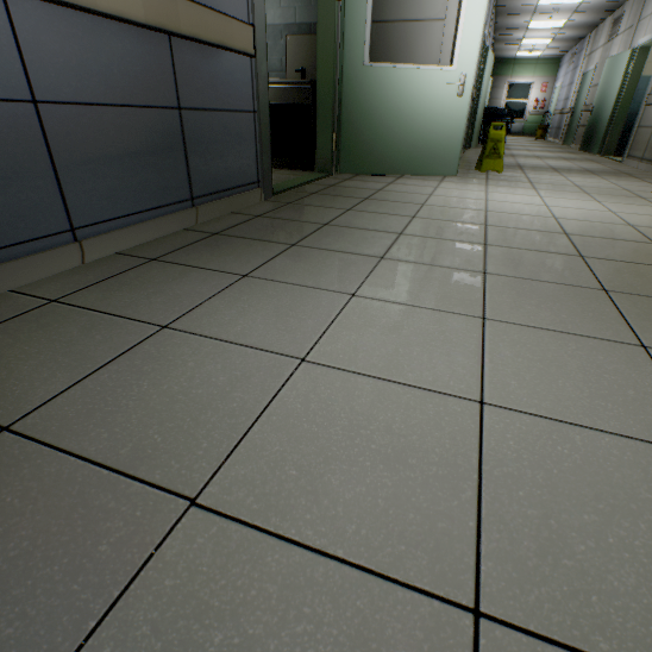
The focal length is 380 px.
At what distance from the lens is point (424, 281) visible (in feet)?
5.51

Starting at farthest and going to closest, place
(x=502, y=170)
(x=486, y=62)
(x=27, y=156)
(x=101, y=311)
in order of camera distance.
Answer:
(x=486, y=62) > (x=502, y=170) > (x=27, y=156) > (x=101, y=311)

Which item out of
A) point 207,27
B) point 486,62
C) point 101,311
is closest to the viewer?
point 101,311

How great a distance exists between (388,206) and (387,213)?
0.26m

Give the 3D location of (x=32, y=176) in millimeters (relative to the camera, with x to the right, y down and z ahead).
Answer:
(-1146, -585, 1506)

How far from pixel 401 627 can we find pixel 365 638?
53mm

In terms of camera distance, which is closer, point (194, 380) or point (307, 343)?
point (194, 380)

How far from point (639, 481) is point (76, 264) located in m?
2.09

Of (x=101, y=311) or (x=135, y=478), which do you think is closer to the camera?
(x=135, y=478)

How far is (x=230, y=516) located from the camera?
0.69 meters

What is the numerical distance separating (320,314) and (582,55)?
17.1 meters

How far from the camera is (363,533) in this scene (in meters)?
0.66

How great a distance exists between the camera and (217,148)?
8.17 feet

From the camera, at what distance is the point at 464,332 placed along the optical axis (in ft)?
4.22

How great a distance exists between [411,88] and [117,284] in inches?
154

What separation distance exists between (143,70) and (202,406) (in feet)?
5.97

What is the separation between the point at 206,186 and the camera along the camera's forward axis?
247 cm

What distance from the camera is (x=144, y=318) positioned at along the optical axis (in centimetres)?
132

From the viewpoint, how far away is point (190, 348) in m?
1.17

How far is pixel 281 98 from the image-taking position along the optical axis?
14.7 feet

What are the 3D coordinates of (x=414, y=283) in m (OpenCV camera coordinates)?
(0.39, -0.19, 1.65)

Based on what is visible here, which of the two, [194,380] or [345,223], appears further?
[345,223]

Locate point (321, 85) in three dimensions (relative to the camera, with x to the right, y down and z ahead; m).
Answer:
(-0.04, -2.62, 4.09)
